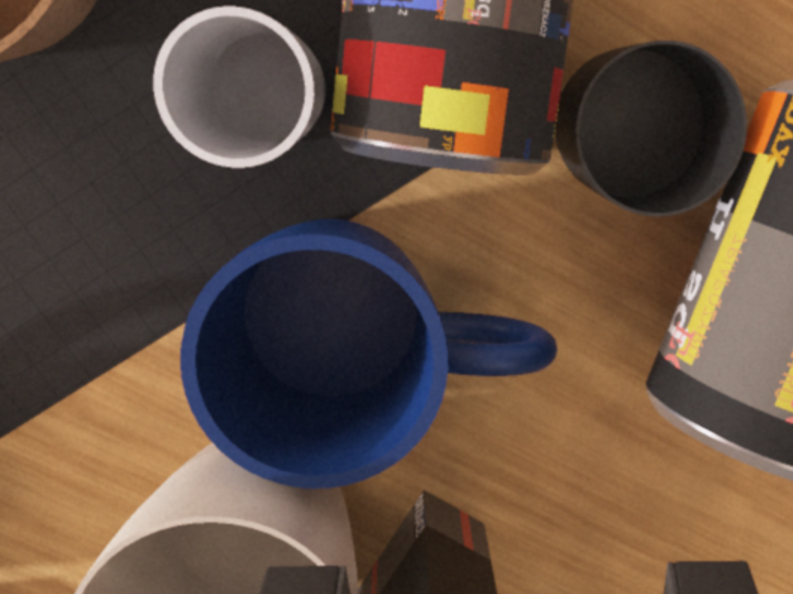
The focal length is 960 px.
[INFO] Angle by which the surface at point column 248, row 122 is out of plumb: 90°
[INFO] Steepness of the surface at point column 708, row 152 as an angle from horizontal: 89°
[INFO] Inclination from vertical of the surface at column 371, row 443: 2°
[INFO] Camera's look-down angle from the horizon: 78°
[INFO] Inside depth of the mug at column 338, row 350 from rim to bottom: 6 cm
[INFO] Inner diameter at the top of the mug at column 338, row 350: 7 cm
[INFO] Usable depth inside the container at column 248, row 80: 6 cm
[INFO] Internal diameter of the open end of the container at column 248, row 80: 4 cm
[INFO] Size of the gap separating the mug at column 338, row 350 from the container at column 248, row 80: 2 cm
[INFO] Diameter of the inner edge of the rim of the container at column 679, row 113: 5 cm
